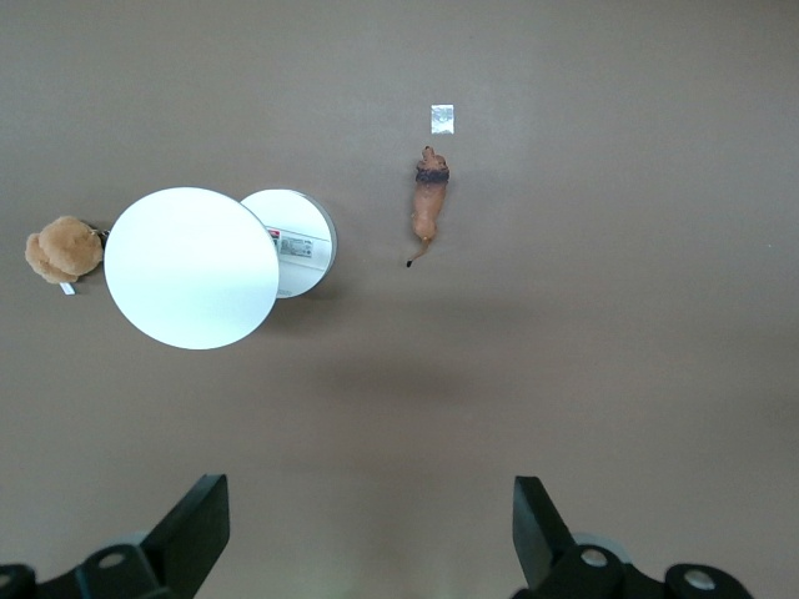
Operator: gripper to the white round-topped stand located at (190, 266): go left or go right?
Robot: left
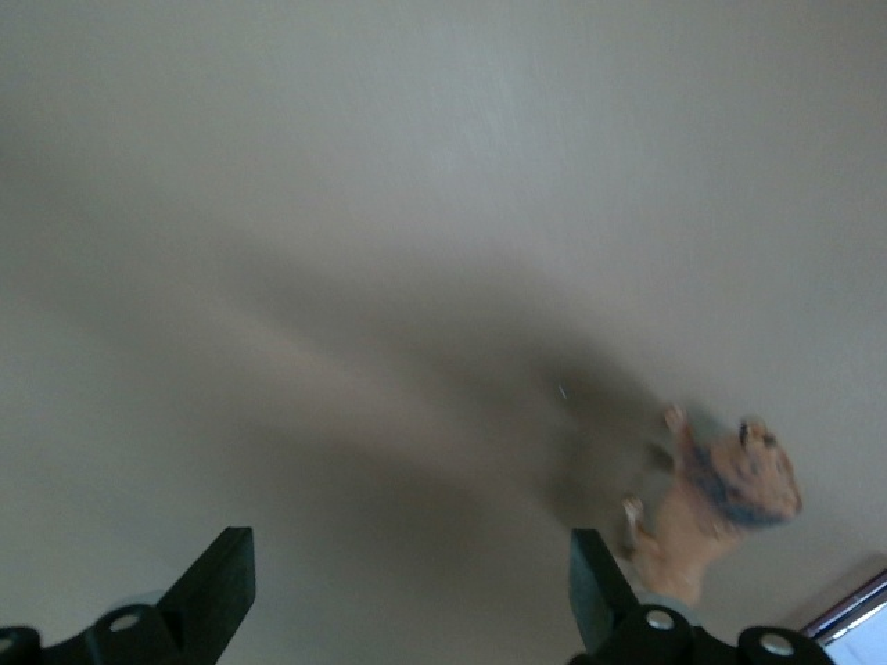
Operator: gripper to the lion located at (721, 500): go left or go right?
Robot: right
